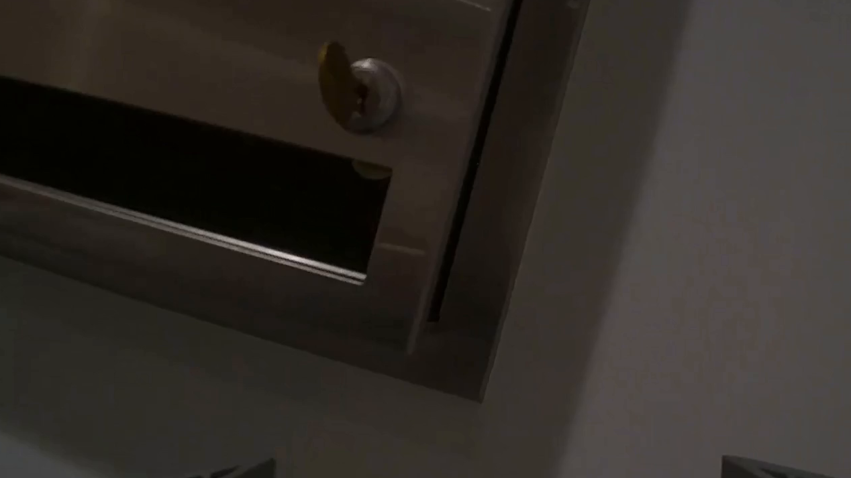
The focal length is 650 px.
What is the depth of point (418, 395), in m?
0.259
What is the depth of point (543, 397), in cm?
25.5
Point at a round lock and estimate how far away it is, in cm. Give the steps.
Location: (368, 94)
Edges: (318, 76), (399, 111)
Size in the image = √((399 − 318)² + (111 − 76)²) = 88 px
Real size ≈ 2.7 cm
Depth = focal length × real size / size in the image = 650 × 2.7 / 88 = 19.9 cm
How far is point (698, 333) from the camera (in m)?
0.250
